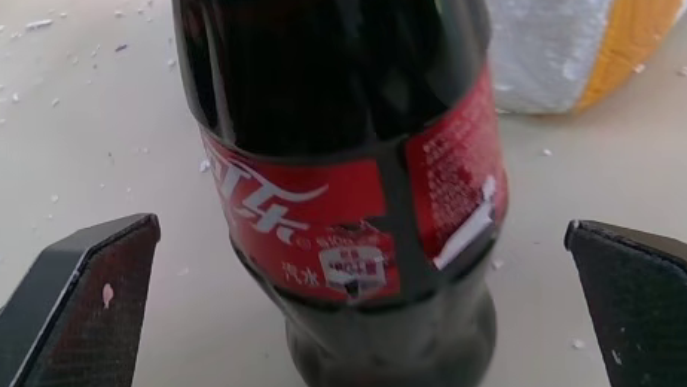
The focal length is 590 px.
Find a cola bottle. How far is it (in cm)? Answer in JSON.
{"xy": [332, 21], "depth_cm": 7.9}
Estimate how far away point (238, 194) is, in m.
0.099
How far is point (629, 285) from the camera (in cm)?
8.4
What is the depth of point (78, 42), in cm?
33.4
